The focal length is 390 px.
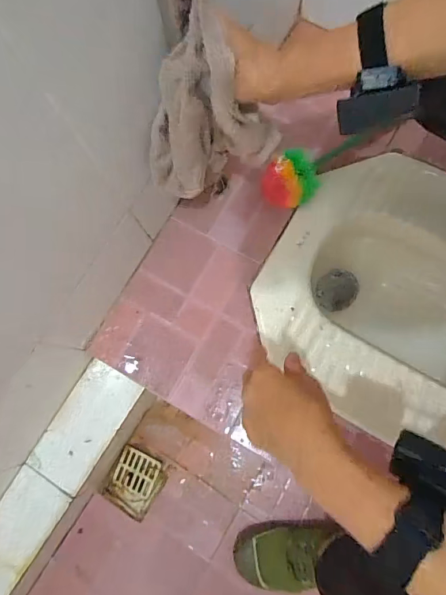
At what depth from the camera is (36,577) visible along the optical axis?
2.287 ft

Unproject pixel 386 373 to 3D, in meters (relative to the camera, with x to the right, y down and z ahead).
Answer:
(0.234, 0.109, 0.557)

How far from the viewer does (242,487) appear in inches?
28.50

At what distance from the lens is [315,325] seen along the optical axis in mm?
581

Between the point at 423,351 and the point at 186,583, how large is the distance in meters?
0.572

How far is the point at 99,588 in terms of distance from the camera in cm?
69.5

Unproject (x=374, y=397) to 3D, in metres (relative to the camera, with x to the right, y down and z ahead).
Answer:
(0.222, 0.147, 0.571)

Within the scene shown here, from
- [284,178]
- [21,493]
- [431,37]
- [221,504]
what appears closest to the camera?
[431,37]

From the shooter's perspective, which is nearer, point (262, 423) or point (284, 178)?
point (262, 423)

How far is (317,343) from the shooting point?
57.4cm

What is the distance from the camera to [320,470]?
0.935 ft

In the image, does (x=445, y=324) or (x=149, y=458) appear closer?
(x=445, y=324)

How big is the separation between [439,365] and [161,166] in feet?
1.737

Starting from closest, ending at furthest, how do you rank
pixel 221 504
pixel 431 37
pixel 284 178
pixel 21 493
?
1. pixel 431 37
2. pixel 284 178
3. pixel 21 493
4. pixel 221 504

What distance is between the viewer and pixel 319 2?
650 mm

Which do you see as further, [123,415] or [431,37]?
[123,415]

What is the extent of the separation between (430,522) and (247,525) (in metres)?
0.520

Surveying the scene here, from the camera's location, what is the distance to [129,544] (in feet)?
2.341

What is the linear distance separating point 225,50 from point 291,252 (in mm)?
324

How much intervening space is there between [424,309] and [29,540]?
2.388 feet

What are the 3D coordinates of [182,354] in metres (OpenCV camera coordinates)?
(-0.061, 0.086, 0.589)

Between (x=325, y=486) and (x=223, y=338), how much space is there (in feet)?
1.085

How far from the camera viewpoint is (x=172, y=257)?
24.47 inches
